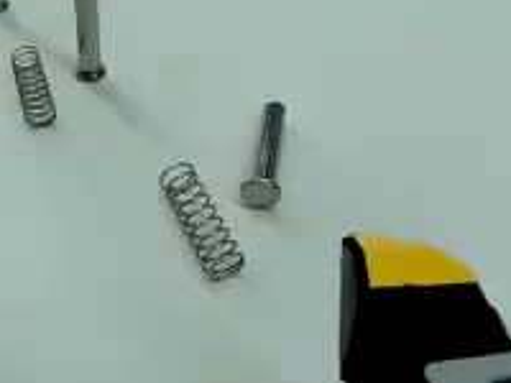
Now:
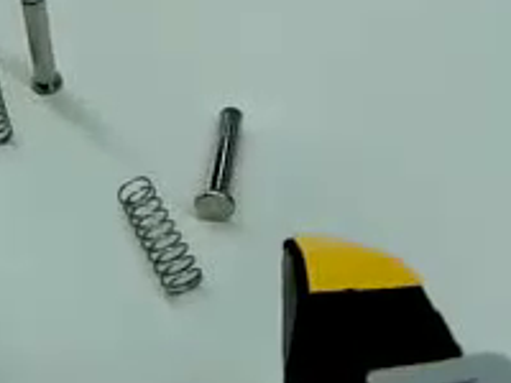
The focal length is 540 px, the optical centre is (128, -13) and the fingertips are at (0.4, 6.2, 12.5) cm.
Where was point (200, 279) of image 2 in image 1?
[242, 265]
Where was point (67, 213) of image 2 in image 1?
[107, 197]
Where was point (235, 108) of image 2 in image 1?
[279, 103]
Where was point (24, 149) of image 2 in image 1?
[66, 132]
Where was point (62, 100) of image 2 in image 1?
[106, 88]
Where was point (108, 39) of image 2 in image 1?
[151, 34]
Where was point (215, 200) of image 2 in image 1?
[262, 187]
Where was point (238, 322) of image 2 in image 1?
[281, 312]
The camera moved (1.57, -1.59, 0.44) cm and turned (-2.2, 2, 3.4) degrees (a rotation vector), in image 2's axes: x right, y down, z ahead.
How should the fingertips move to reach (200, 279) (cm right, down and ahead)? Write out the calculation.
In image 1: (242, 265)
Lens distortion: too large to triangulate
Depth: about 18.3 cm
Right of the camera: about 2.8 cm
Down from the camera: about 11.1 cm
From the fingertips = (right, down, depth) - fingertips = (2.8, 11.1, 18.3) - (0.4, 6.2, 12.5) = (2.4, 4.9, 5.8) cm
Between the fingers? no
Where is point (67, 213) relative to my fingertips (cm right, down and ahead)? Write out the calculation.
In image 1: (107, 197)
Lens distortion: too large to triangulate
Depth: about 21.4 cm
Right of the camera: about -2.6 cm
Down from the camera: about 9.6 cm
From the fingertips = (right, down, depth) - fingertips = (-2.6, 9.6, 21.4) - (0.4, 6.2, 12.5) = (-3.0, 3.4, 8.9) cm
Between the fingers? no
